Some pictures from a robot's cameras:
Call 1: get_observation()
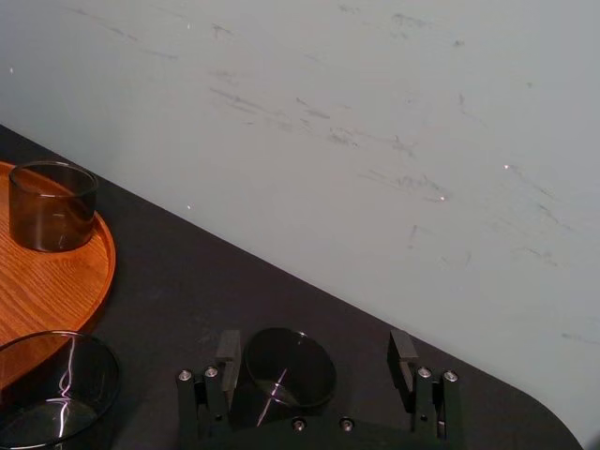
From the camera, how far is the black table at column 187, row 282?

14.4 inches

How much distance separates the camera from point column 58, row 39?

17.7 inches

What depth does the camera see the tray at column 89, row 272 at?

12.7 inches

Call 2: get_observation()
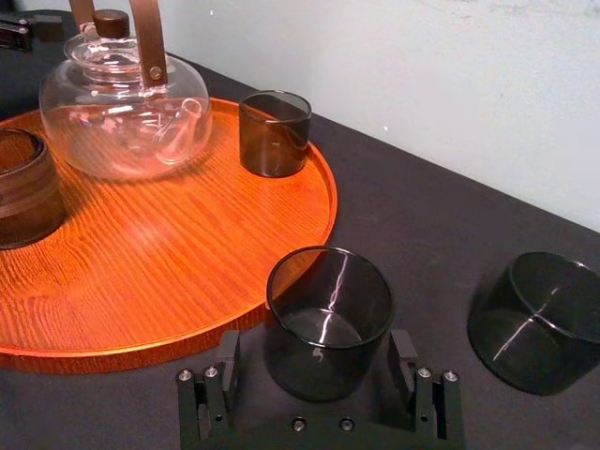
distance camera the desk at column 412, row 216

13.2 inches

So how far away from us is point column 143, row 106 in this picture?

11.2 inches

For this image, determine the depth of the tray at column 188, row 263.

10.3 inches

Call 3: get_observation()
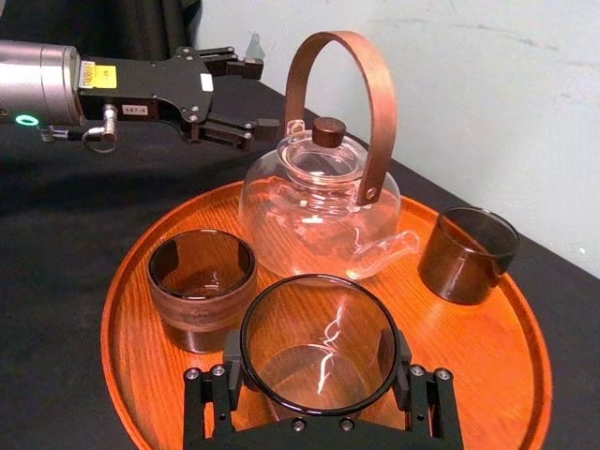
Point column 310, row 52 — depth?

11.2 inches

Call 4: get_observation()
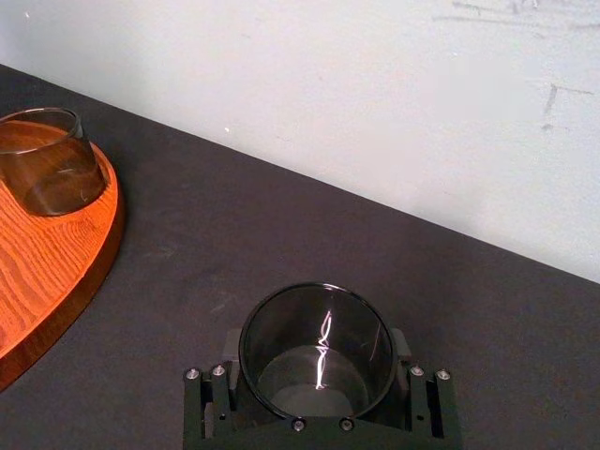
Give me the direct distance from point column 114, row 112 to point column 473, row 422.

18.2 inches

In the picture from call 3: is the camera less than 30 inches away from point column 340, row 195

Yes

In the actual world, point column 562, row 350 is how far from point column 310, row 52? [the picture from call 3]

12.0 inches

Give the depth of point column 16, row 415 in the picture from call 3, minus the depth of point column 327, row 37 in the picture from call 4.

-2.1 inches

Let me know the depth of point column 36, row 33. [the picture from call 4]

17.8 inches

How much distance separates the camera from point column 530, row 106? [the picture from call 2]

13.6 inches

